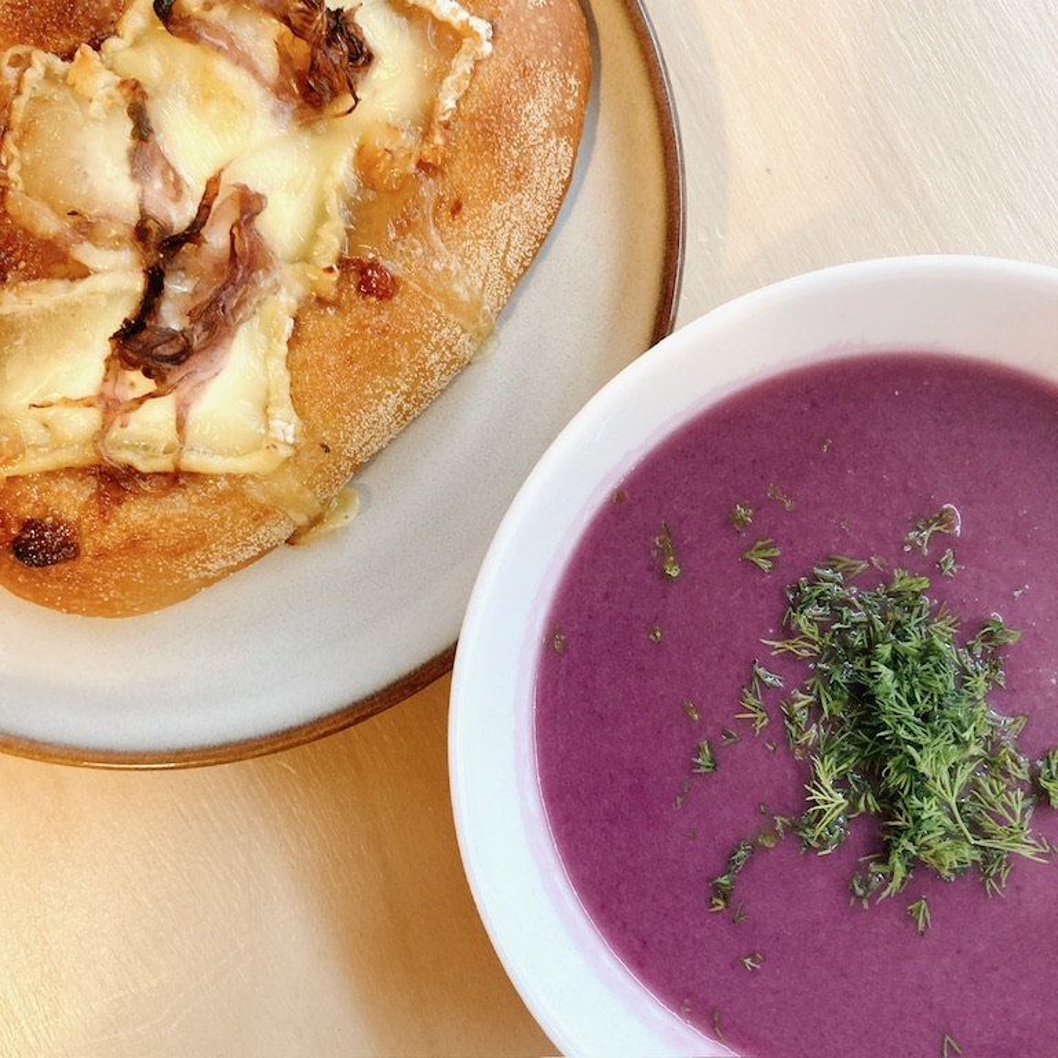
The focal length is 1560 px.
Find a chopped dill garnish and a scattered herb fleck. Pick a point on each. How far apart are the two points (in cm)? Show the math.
Chopped dill garnish: pixel (903, 730), depth ≈ 27.7 cm
Scattered herb fleck: pixel (729, 876), depth ≈ 29.1 cm
Difference across the image ≈ 4.1 cm
Depth difference = 29.1 − 27.7 = 1.4 cm
Distance = √(difference across the image² + depth difference²) = √(4.1² + 1.4²) = 4.3 cm
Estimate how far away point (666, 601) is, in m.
0.286
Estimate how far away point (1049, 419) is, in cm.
28.4
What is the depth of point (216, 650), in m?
0.329
